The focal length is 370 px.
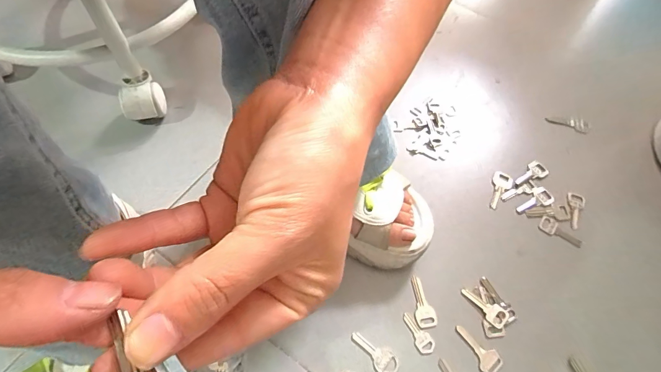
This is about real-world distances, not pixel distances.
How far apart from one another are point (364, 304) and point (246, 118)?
0.29 m

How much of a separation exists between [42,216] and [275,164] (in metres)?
0.18

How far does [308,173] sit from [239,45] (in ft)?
0.49

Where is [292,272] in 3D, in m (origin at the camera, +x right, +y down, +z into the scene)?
(-0.013, 0.030, 0.129)

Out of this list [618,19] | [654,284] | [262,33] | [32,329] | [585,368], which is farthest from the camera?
[618,19]

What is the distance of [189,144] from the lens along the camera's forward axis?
464 millimetres

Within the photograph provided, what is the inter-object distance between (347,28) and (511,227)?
1.215 ft

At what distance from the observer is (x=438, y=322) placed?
376 mm

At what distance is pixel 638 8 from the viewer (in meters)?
0.95

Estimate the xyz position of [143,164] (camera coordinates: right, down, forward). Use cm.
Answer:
(-22.7, -2.6, 44.6)

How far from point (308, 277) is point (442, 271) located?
0.31m

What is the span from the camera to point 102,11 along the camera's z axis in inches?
14.78

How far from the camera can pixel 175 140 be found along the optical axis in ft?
1.53

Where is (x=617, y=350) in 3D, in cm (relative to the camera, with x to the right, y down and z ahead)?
(28.7, 16.5, 36.8)

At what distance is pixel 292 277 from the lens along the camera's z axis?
0.425 ft

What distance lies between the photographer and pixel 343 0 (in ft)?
0.48

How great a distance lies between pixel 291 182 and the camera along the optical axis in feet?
0.38

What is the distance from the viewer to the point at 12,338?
87 mm

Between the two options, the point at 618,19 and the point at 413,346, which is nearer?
the point at 413,346

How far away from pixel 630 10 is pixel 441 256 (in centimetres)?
103.2

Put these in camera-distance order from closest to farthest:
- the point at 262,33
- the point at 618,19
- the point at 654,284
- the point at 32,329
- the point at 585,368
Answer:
the point at 32,329 < the point at 262,33 < the point at 585,368 < the point at 654,284 < the point at 618,19

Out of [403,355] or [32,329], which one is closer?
[32,329]
